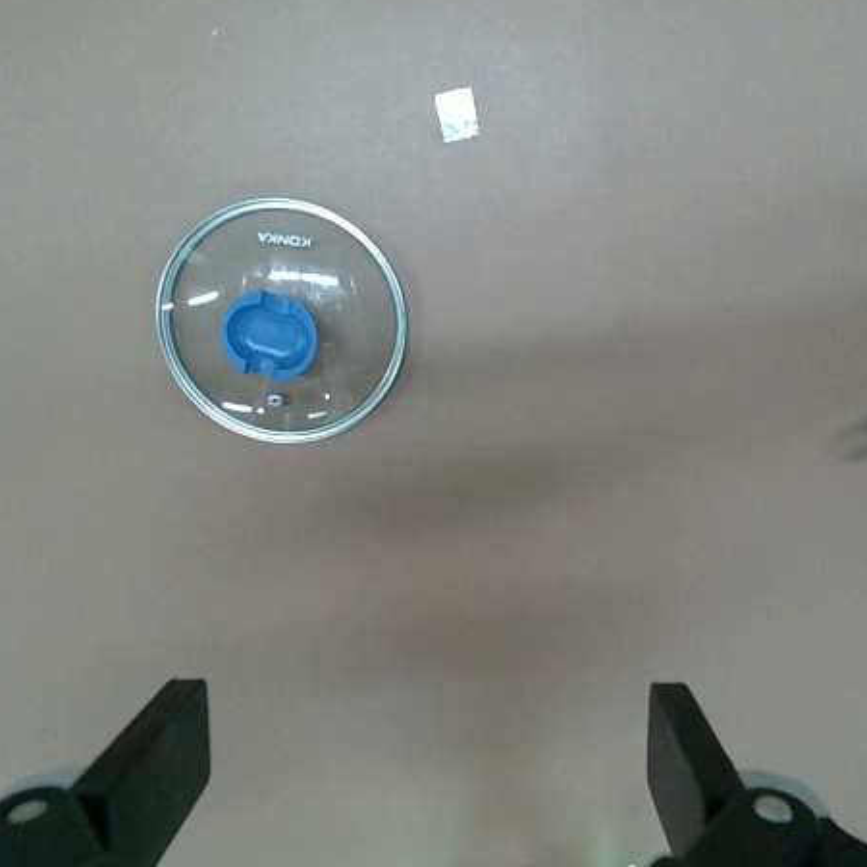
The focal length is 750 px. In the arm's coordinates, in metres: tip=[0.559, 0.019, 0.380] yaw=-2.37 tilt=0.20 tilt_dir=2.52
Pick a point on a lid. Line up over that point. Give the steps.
Lid: pixel (282, 322)
Going straight down, the gripper lands at: (444, 345)
Offset right in the picture ≈ -0.105 m
Offset up in the picture ≈ 0.027 m
Picture right, in the arm's axes = (cos(yaw), sin(yaw)) = (cos(-2.37), sin(-2.37)) = (-0.717, -0.697)
Picture up, in the arm's axes = (-sin(yaw), cos(yaw)) = (0.697, -0.717)
Move = offset right × picture right + offset up × picture up = -0.105 × (-0.717, -0.697) + 0.027 × (0.697, -0.717) = (0.094, 0.054) m
Goal = tip + move = (0.559, 0.019) + (0.094, 0.054) = (0.653, 0.073) m
Length of the move = √(0.094² + 0.054²) = 0.108 m
Already lined up (within 0.02 m)? 0.108 ≥ 0.02, so no
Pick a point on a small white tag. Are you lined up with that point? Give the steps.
Small white tag: pixel (459, 116)
Going straight down, the gripper lands at: (444, 345)
Offset right in the picture ≈ 0.016 m
Offset up in the picture ≈ 0.154 m
Picture right, in the arm's axes = (cos(yaw), sin(yaw)) = (cos(-2.37), sin(-2.37)) = (-0.717, -0.697)
Picture up, in the arm's axes = (-sin(yaw), cos(yaw)) = (0.697, -0.717)
Move = offset right × picture right + offset up × picture up = 0.016 × (-0.717, -0.697) + 0.154 × (0.697, -0.717) = (0.096, -0.122) m
Goal = tip + move = (0.559, 0.019) + (0.096, -0.122) = (0.655, -0.103) m
Length of the move = √(0.096² + (-0.122)²) = 0.155 m
Lined up (within 0.02 m)? 0.155 ≥ 0.02, so no
